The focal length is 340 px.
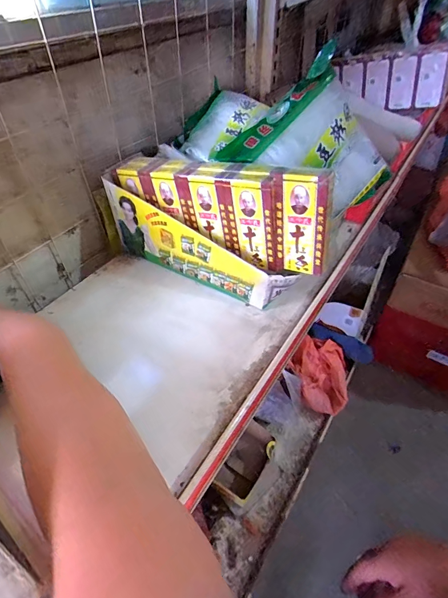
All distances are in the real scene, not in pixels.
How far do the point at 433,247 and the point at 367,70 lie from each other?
44.5 centimetres

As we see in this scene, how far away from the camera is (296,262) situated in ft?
1.333

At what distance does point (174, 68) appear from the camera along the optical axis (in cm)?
49.8

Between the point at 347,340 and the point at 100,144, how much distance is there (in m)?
0.620

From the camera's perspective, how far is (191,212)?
0.435 metres

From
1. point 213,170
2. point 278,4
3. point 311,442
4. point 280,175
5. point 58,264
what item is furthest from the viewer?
point 311,442

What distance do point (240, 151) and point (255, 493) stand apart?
585 millimetres

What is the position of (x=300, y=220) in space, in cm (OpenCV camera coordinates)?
(8.4, -8.6, 37.2)

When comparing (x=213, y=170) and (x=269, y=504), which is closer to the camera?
(x=213, y=170)

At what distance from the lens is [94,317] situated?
0.429 meters

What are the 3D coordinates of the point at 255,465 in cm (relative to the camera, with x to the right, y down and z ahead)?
(6.2, 32.6, 66.5)

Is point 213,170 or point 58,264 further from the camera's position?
point 58,264

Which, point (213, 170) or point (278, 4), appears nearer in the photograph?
point (213, 170)

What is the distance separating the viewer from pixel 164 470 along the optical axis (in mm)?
295

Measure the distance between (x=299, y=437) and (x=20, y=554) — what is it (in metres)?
0.586

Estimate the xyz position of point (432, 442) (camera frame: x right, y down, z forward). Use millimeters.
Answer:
(500, 344, 815)

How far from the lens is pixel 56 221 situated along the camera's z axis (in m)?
0.451

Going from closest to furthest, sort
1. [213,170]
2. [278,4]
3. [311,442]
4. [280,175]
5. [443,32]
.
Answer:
[280,175]
[213,170]
[278,4]
[311,442]
[443,32]

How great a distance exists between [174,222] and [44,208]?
0.166m

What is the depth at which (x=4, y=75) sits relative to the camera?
34.8 cm

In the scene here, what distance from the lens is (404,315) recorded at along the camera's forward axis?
0.836 meters

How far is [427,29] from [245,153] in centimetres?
106.9

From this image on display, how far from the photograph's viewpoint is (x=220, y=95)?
52.9cm
